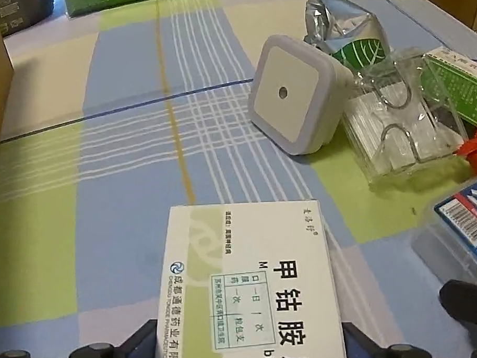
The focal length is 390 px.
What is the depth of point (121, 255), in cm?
19.8
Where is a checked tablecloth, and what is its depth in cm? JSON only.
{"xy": [134, 74], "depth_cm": 31.3}
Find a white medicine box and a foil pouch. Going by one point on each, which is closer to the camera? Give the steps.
White medicine box: pixel (253, 308), depth ≈ 14.4 cm
Foil pouch: pixel (338, 19), depth ≈ 29.5 cm
Depths: 14.4 < 29.5
Answer: white medicine box
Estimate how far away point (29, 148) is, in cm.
25.9
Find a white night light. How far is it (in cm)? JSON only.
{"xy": [294, 93], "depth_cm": 22.2}
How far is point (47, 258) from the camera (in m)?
0.20
